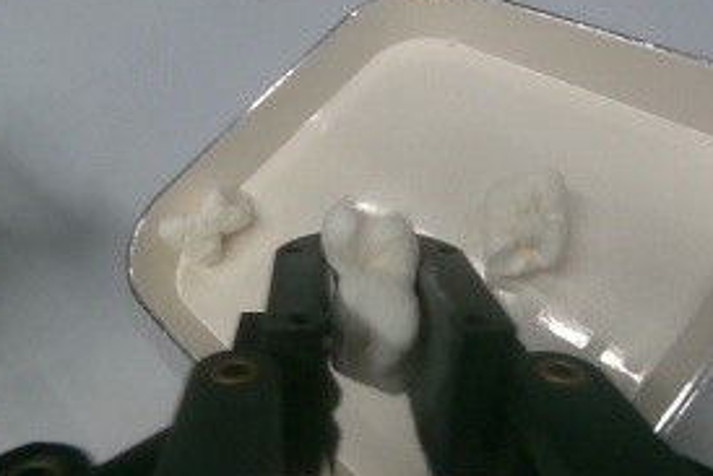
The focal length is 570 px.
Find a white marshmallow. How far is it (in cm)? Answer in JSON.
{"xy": [526, 198], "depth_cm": 14.9}
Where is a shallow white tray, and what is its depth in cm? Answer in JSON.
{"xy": [461, 92], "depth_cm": 19.2}
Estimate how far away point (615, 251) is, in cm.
14.9
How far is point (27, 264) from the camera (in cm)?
21.9
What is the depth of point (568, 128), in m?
0.171
